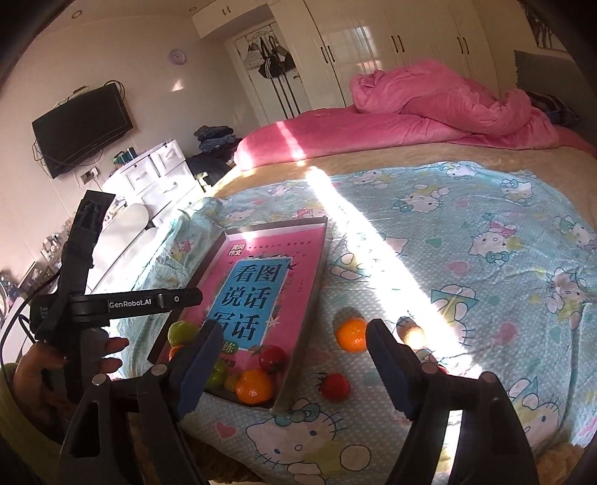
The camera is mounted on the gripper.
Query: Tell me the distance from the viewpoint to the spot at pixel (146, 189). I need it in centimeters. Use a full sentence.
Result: The depth of the spot at pixel (146, 189) is 121.5 cm.
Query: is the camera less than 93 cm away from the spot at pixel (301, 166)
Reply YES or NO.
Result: YES
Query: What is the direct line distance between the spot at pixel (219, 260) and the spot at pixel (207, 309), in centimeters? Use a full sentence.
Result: The estimated distance from the spot at pixel (207, 309) to the spot at pixel (219, 260) is 12.1 cm.
